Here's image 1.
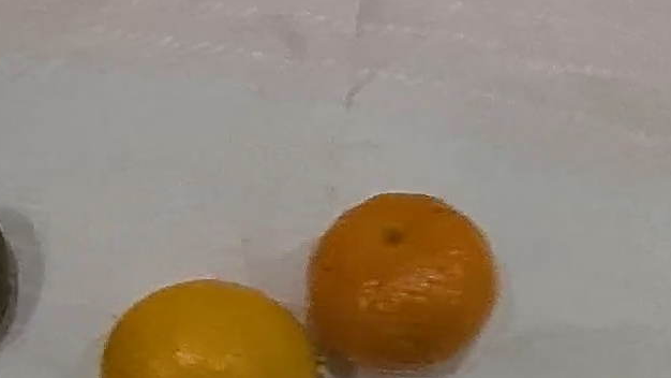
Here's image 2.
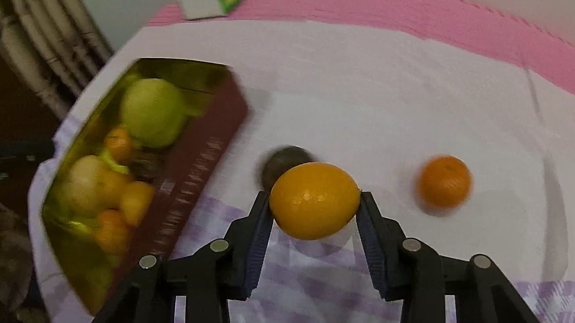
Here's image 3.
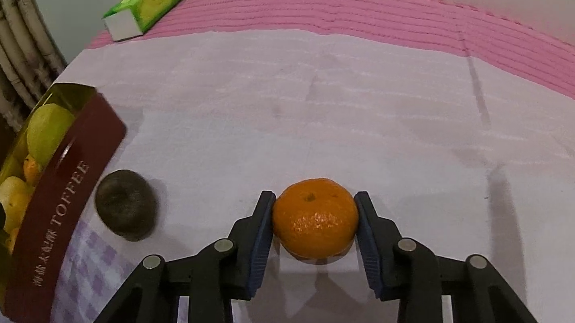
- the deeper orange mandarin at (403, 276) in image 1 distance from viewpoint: 12.2 cm
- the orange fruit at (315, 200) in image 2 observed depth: 9.3 cm
